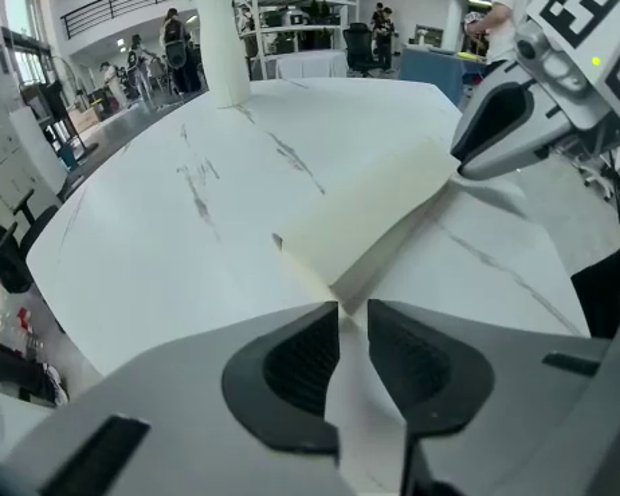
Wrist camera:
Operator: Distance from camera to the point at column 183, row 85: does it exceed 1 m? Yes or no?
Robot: yes
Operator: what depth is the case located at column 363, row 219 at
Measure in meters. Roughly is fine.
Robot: Estimated at 0.14 m.
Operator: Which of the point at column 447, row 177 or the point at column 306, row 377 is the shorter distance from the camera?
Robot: It's the point at column 306, row 377.
